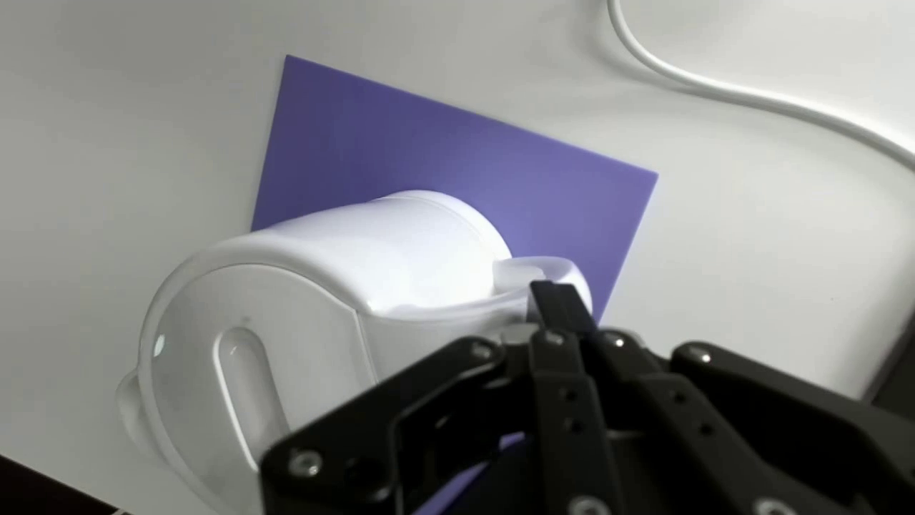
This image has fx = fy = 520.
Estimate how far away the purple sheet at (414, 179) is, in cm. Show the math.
Physical size ~ 26.1 cm
Opposite edges: (269, 142), (633, 235)
Size in pixels = sqrt((633 - 269)**2 + (235 - 142)**2) = 376 px
Distance = focal length * physical size / size in pixels = 520 * 26.1 / 376 = 36.1 cm
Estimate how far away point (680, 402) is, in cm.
9.6
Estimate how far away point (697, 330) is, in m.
0.325
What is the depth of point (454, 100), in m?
0.339
